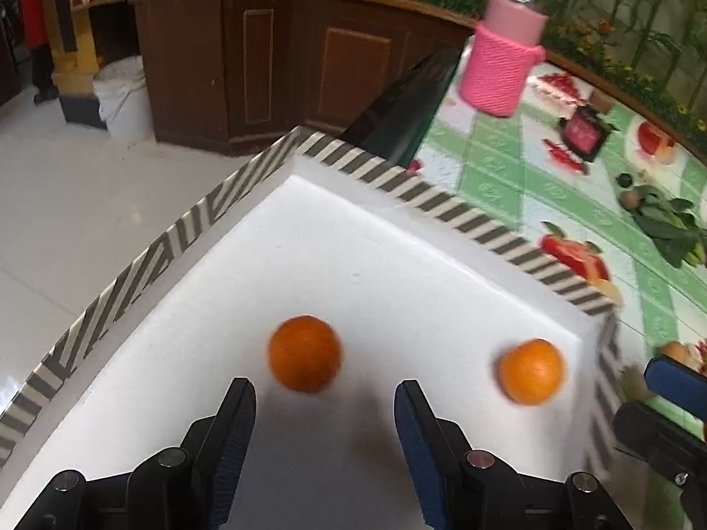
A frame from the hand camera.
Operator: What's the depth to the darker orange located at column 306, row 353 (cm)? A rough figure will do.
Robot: It's about 14 cm away.
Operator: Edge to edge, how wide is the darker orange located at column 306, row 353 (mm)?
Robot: Just about 31 mm.
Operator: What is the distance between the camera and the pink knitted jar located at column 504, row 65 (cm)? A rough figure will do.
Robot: Estimated at 31 cm.
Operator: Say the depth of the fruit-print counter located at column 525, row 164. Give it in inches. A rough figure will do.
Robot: It's roughly 12 in from the lens.
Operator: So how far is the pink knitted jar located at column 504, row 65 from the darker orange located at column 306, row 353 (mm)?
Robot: Close to 384 mm.
